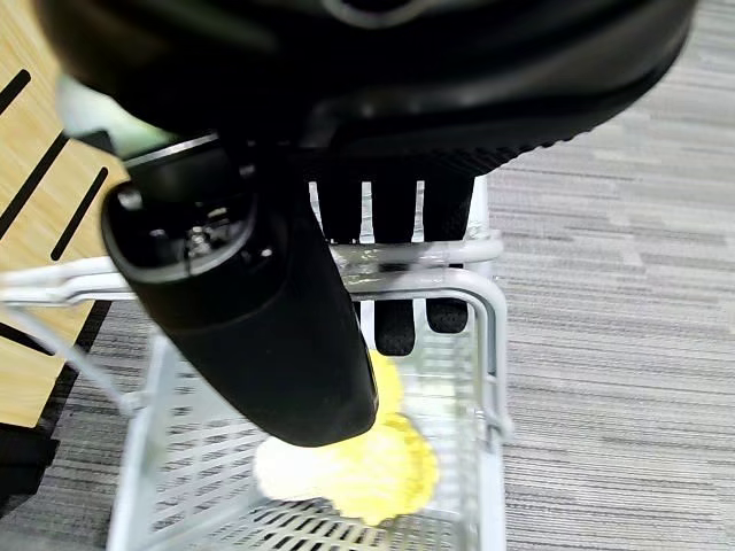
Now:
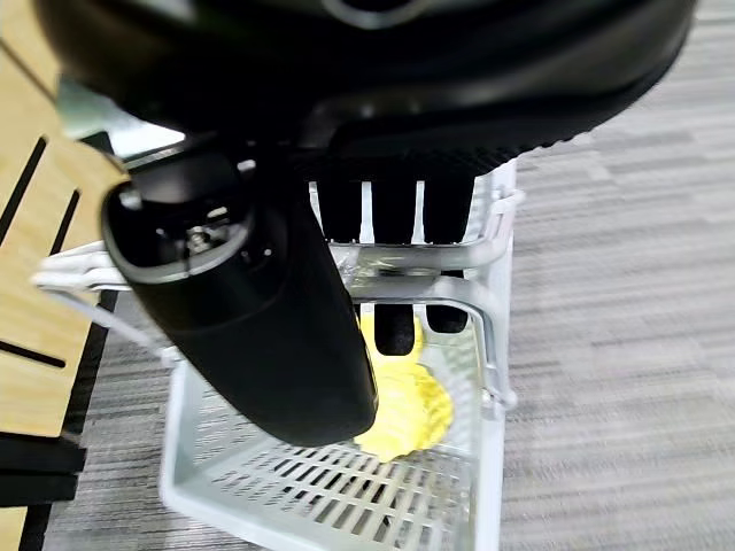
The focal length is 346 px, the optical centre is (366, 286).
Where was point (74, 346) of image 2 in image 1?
[68, 330]
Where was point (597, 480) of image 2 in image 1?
out of view
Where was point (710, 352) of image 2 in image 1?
[711, 468]
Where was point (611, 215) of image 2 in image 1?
[637, 305]
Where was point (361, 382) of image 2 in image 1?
on the gripper
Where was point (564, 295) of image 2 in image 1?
[580, 379]
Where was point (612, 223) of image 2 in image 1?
[637, 314]
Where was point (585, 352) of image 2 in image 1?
[591, 444]
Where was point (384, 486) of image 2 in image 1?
out of view
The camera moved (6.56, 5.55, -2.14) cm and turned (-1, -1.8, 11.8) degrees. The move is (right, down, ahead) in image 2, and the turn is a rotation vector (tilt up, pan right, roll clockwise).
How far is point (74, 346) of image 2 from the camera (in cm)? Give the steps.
Match in image 1: (68, 330)
Lens distortion: small
Without the rotation = (68, 330) rotated by (1, 1.8, -11.8) degrees = (101, 380)
Parallax in y = 380 − 346 = 34 px
Pixels from centre = 380 − 286 = 94 px
Depth = (focal length × move down − pixels from centre × move ahead) / parallax = (346 × 5.55 − 94 × (-2.14)) / 34 = (1920.3 − (-201.16)) / 34 = 2121.46 / 34 = 62.4 cm
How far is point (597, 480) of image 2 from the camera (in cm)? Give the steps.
Match in image 1: out of view, so can't triangulate
Depth by eye ≈ 50.5 cm
